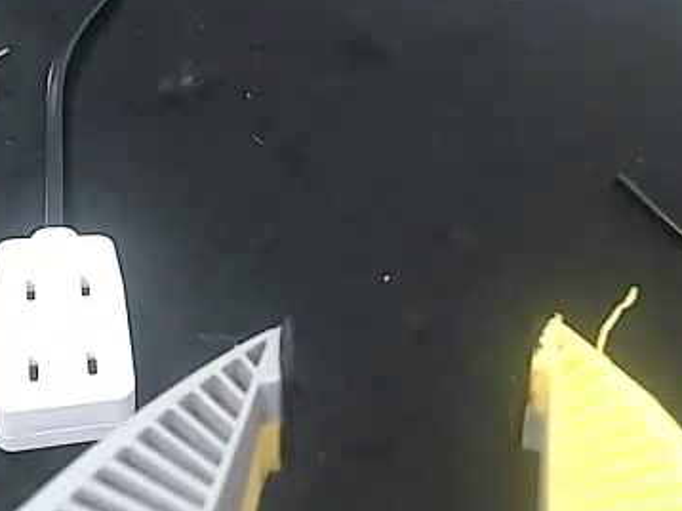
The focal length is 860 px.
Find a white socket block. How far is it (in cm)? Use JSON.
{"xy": [61, 365], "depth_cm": 18.8}
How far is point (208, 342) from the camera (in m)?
0.229
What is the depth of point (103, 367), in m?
0.191
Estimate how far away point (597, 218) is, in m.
0.307
